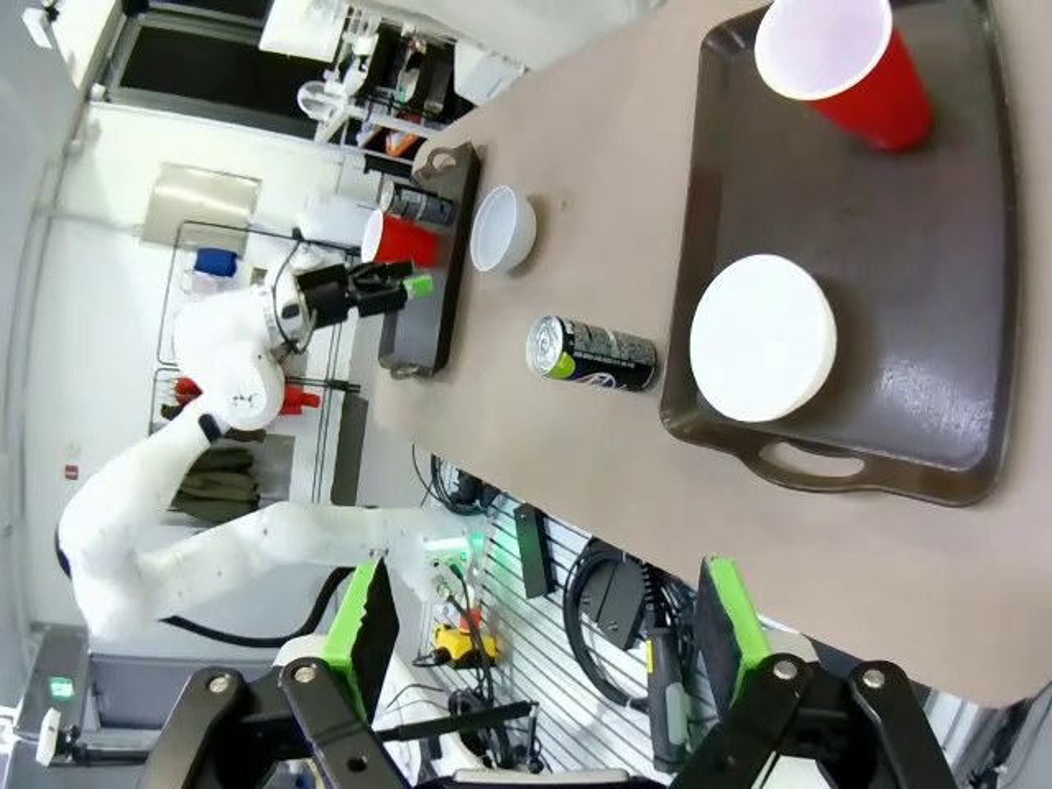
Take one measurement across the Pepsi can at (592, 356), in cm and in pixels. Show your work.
Real size ≈ 4.9 cm
Edge pixels: (587, 384), (598, 328)
Size in pixels = √((598 − 587)² + (384 − 328)²) = 57 px
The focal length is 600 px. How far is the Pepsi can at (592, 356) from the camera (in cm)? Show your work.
Depth = focal length × real size / size in pixels = 600 × 4.9 / 57 = 51.6 cm
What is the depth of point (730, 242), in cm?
47.1
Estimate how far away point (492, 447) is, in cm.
77.7
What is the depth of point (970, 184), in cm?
29.2
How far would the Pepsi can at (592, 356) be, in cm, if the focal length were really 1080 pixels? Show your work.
Depth = focal length × real size / size in pixels = 1080 × 4.9 / 57 = 92.8 cm
